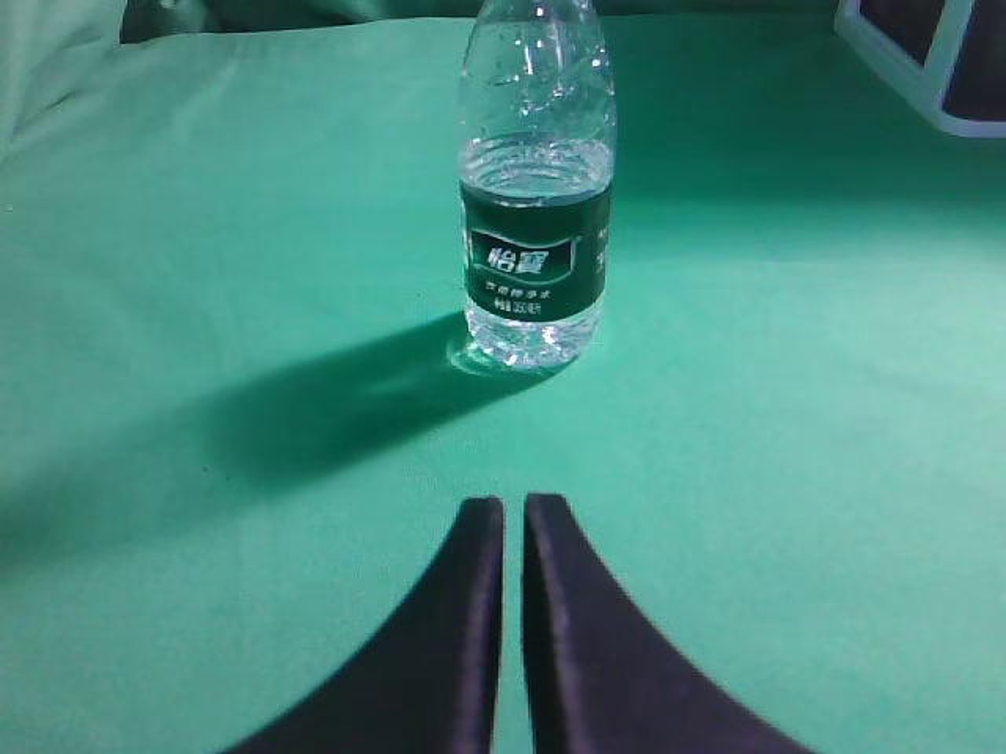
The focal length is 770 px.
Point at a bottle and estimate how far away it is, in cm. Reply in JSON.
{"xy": [536, 161], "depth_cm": 27.2}
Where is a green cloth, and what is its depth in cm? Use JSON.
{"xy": [245, 440], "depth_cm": 30.5}
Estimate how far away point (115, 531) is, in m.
0.27
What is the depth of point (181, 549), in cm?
26.7
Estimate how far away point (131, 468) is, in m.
0.30
